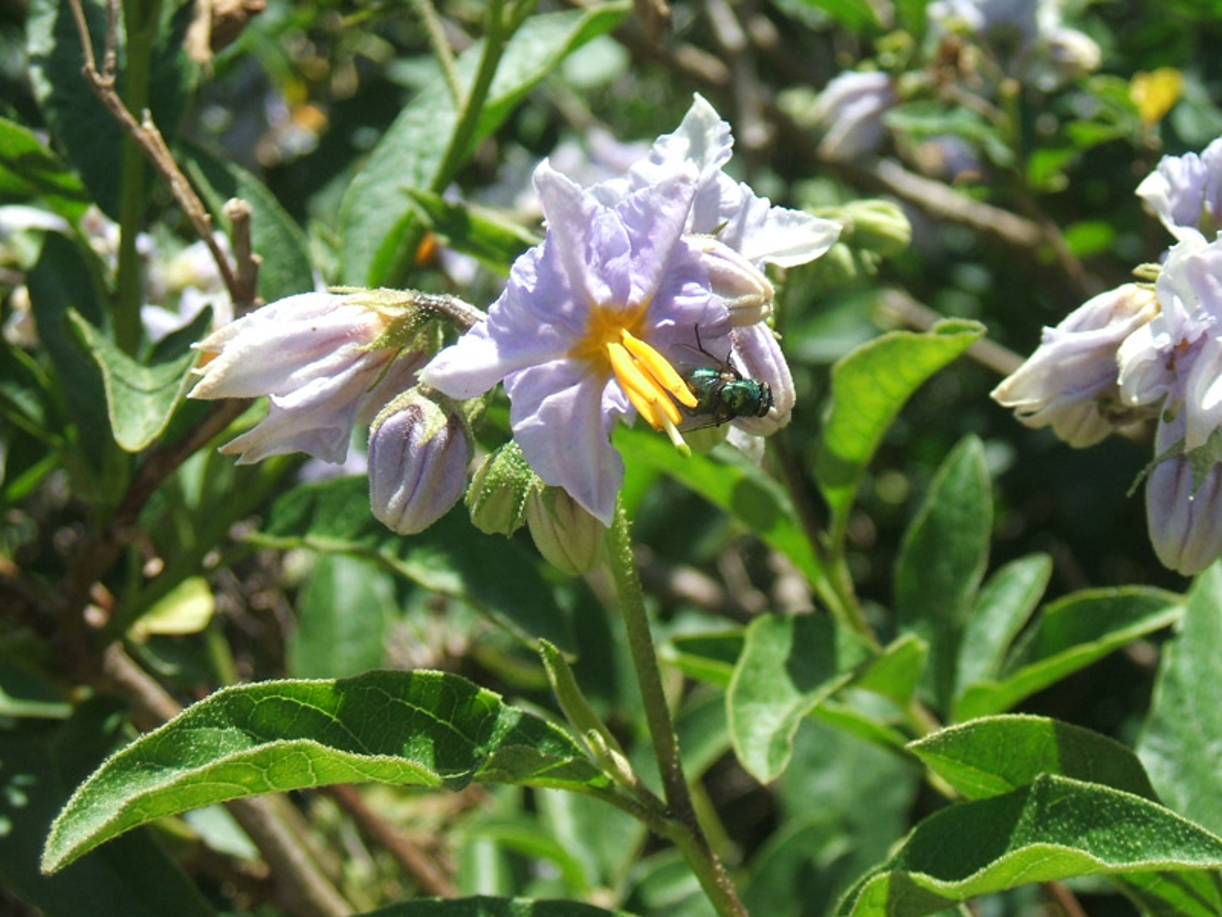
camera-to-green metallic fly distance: 19.7 cm.
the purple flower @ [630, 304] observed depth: 19.2 cm.
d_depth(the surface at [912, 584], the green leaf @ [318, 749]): 8.4 cm.
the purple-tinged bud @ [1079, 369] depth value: 21.3 cm.
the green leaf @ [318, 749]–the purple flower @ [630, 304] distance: 4.9 cm.
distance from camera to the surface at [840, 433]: 24.6 cm.
